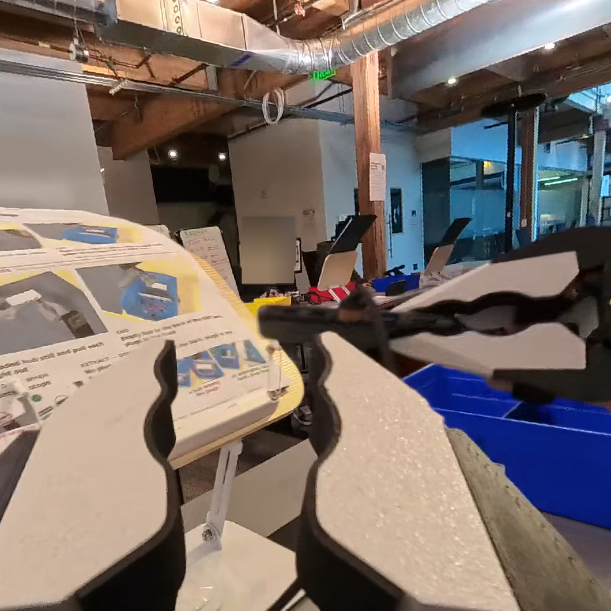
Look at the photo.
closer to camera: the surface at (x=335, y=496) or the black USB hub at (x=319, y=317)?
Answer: The surface at (x=335, y=496) is closest.
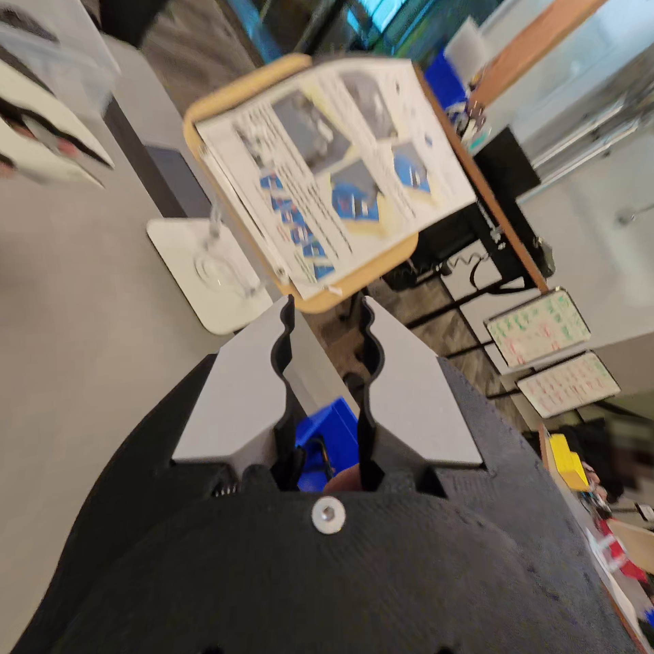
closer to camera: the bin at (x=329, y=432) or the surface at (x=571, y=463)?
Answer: The bin at (x=329, y=432) is closest.
